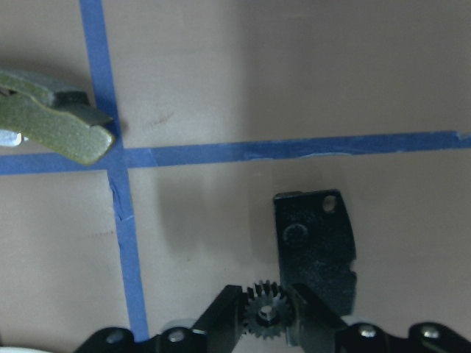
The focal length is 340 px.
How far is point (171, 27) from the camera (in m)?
0.16
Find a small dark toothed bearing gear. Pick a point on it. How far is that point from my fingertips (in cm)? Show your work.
Where the fingertips would meet: pixel (263, 300), depth ≈ 16.0 cm
Small dark toothed bearing gear: pixel (263, 293), depth ≈ 14.3 cm
Forward = object depth - fingertip depth = 14.3 - 16.0 = -1.7 cm
Right of the fingertips ≈ -0.1 cm
Down from the fingertips ≈ -0.9 cm
Straight-line distance = √(forward² + right² + down²) = √((-1.7)² + (-0.1)² + (-0.9)²) = 1.9 cm
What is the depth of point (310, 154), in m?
0.18
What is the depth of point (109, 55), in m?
0.16
